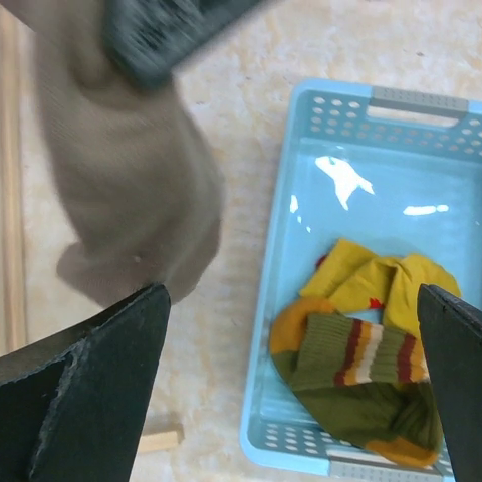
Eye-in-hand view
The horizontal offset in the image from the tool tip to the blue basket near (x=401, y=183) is 11 centimeters to the right.
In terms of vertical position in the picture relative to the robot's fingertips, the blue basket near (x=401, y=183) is further up.
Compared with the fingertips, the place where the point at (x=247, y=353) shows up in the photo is lower.
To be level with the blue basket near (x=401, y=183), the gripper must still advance 24 centimeters.
